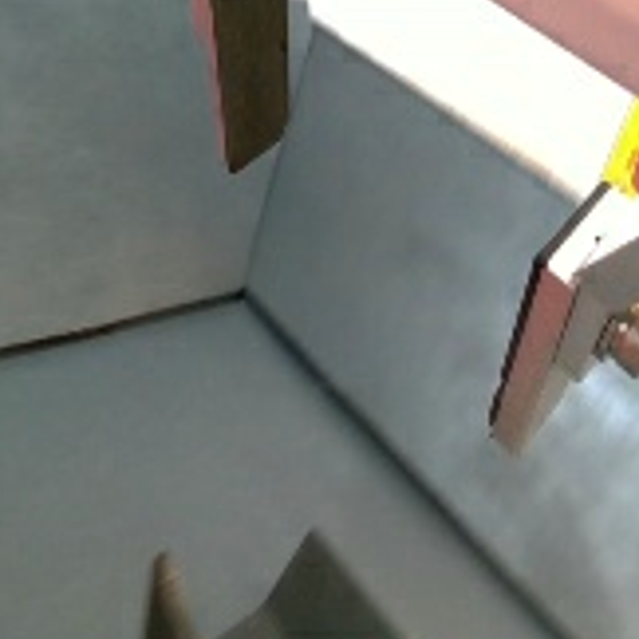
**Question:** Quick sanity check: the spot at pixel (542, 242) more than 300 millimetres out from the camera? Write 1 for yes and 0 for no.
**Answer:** 1

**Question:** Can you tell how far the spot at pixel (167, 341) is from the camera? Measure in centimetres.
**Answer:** Estimated at 46.2 centimetres.

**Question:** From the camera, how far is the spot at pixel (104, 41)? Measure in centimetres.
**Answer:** The camera is 46.6 centimetres from the spot at pixel (104, 41).

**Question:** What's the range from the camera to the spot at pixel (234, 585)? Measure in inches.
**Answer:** It's about 12.9 inches away.

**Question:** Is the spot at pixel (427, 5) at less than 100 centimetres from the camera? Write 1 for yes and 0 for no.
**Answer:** 1

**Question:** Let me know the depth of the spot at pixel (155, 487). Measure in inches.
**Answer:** About 14.2 inches.

